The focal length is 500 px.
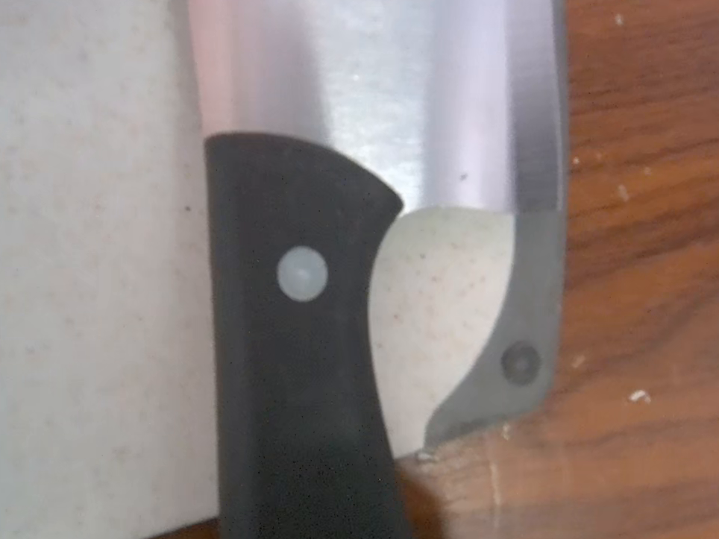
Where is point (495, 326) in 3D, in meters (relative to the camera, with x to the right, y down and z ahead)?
(0.027, 0.011, 0.103)

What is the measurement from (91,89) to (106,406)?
54 mm

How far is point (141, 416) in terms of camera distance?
0.298 feet

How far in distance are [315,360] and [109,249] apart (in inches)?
1.69

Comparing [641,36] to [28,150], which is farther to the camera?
[641,36]

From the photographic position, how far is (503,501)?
0.11 m

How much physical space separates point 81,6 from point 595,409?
5.04 inches

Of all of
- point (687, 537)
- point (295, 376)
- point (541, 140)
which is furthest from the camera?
point (687, 537)

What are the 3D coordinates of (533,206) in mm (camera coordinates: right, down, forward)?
(34, -11, 101)

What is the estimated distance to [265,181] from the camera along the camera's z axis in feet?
0.27

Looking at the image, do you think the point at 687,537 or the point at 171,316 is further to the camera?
the point at 687,537

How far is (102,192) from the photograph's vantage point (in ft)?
0.29

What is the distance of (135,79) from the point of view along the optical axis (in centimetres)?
9.0

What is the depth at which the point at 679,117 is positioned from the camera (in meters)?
0.12

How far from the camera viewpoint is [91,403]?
8.9 cm

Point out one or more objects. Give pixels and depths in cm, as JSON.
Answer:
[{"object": "knife", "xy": [362, 7], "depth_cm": 9.1}]

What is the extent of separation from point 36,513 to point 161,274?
1.82 inches

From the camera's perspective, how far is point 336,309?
0.08 metres
